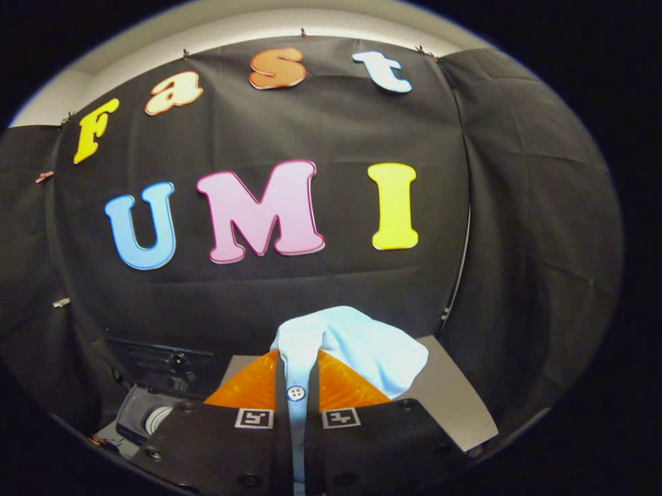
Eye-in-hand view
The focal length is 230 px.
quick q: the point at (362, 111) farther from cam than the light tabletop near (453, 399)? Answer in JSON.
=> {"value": true}
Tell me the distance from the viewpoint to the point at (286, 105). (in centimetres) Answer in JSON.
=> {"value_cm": 56.1}
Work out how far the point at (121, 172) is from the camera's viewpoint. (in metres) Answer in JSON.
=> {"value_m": 0.493}
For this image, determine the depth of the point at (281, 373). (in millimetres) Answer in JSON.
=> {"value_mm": 99}
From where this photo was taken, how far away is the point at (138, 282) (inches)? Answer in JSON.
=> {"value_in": 22.8}
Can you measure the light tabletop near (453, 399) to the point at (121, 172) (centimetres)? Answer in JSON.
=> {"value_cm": 113.8}
